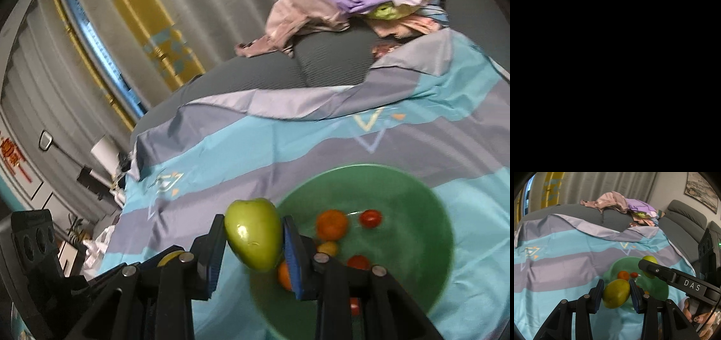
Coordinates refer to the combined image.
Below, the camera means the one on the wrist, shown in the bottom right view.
<question>Please tell me whether the mango at [616, 294] or point [616, 248] is farther from the camera.</question>
<answer>Point [616, 248].</answer>
<question>Compared with point [645, 213], is point [661, 307] farther from the camera?</question>
<answer>No.</answer>
<question>Looking at this photo, what's the depth of point [665, 304] (mm)?</question>
<answer>~65 mm.</answer>
<question>Depth of point [646, 230] from the viewer (mm)?</question>
<answer>~587 mm.</answer>
